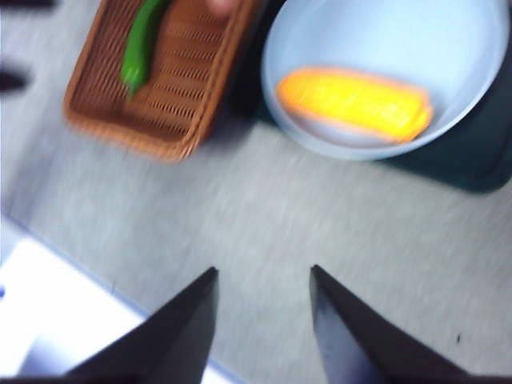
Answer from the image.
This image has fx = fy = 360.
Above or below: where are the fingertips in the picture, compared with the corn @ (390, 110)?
Below
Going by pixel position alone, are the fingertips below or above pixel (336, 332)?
Above
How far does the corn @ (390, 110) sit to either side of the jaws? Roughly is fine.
Right by 10cm
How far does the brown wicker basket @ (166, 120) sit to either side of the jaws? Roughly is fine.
Left by 11cm
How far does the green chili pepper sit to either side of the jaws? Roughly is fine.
Left by 14cm
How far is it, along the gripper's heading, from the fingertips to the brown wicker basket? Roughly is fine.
Roughly 32cm
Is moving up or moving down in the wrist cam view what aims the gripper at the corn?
Up
